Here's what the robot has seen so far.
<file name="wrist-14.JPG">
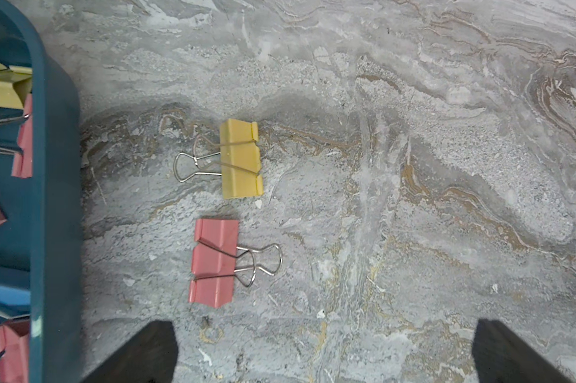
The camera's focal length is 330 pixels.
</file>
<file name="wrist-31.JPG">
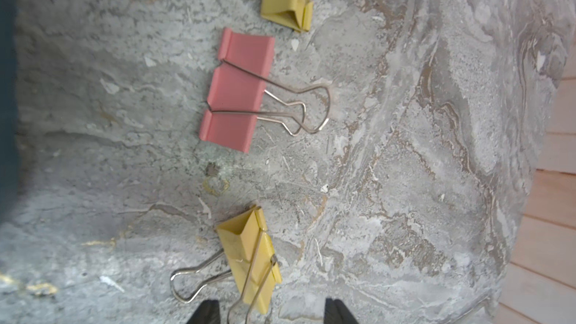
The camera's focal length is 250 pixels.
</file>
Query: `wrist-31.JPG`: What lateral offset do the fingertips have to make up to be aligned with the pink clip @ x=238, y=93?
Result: left 0.7 inches
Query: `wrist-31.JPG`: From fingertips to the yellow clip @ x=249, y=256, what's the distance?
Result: 1.4 inches
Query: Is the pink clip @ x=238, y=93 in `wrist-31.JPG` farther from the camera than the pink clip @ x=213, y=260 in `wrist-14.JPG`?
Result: no
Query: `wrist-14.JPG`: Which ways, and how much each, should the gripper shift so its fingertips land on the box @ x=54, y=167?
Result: left 5.9 inches, up 0.0 inches, forward 3.7 inches
